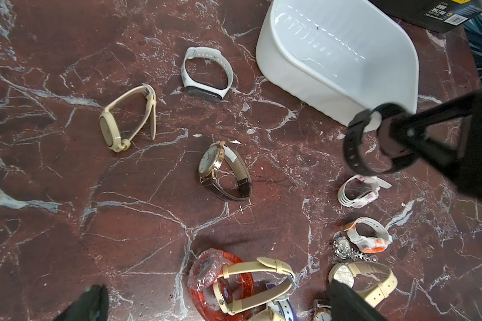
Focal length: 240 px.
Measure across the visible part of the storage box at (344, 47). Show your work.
Real span: about 17.0 cm
Opposite edges: (310, 105), (371, 3)
Apparent span = sqrt((371 - 310)^2 + (105 - 3)^2) = 119 px
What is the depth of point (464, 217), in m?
0.426
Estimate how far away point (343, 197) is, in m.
0.325
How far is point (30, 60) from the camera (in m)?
0.241
